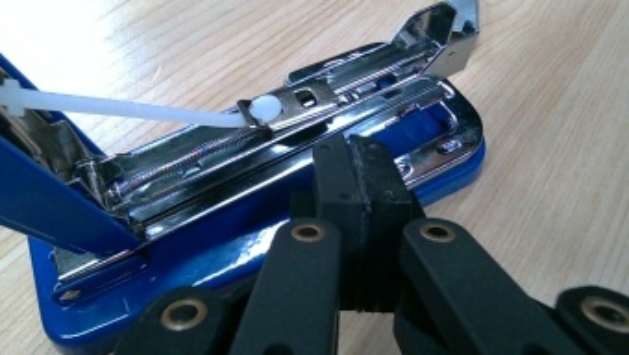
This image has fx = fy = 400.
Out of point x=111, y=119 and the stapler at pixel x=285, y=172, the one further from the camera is point x=111, y=119.
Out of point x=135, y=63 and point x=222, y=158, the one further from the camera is point x=135, y=63.
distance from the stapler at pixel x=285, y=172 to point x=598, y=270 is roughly 3.6 inches
